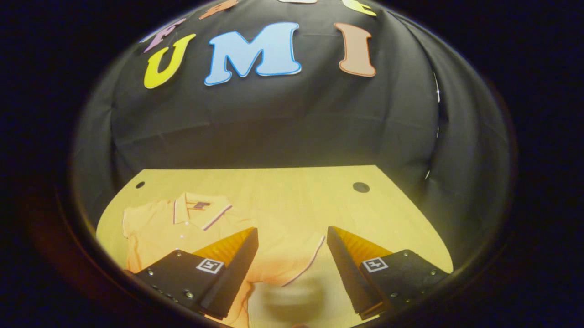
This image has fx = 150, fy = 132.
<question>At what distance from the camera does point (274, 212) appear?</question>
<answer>About 32.4cm</answer>
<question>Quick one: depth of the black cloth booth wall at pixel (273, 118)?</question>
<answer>About 45.7cm</answer>
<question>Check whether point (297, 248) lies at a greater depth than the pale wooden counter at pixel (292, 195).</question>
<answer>No</answer>
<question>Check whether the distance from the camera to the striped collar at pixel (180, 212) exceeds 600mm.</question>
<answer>No</answer>
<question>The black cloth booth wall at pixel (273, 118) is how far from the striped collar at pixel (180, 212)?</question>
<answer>About 43.0cm</answer>
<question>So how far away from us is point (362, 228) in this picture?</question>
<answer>About 26.7cm</answer>
